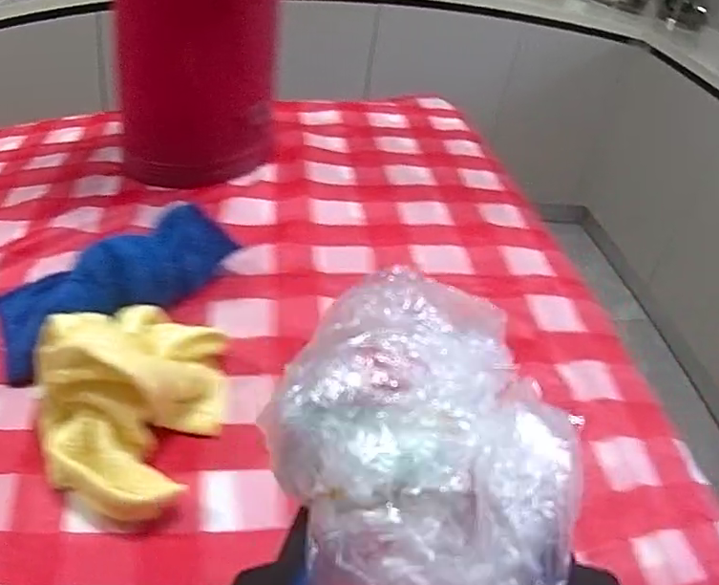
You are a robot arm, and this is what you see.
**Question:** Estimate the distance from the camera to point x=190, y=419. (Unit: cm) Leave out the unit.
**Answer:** 25.5

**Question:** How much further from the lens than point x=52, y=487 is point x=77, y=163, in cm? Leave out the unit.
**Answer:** 22.0

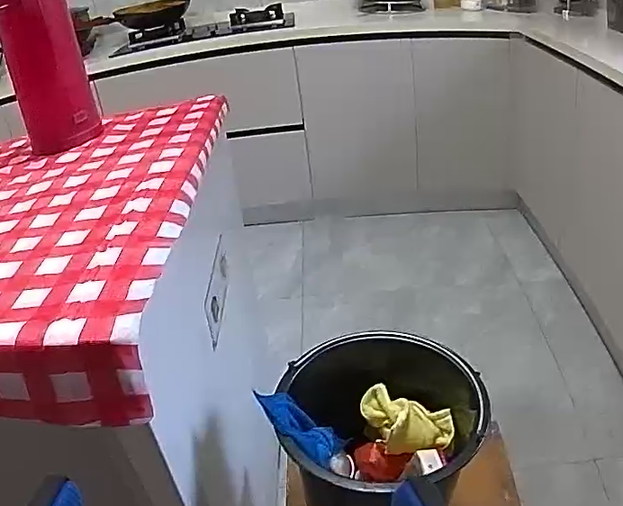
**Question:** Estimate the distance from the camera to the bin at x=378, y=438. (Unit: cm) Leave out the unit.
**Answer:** 71.2

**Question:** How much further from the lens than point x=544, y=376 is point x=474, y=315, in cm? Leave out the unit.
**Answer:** 26.0

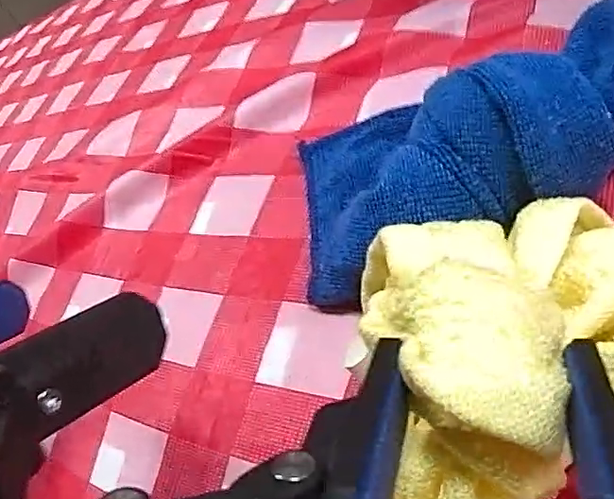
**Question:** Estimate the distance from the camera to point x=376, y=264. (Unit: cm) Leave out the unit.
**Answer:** 13.9

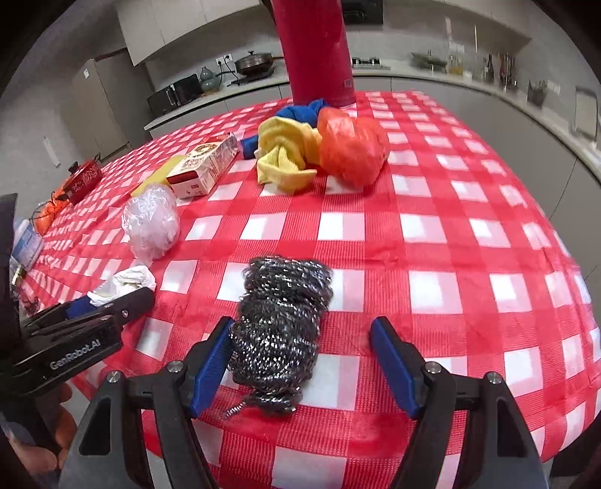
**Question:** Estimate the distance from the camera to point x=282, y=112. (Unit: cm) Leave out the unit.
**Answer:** 25.1

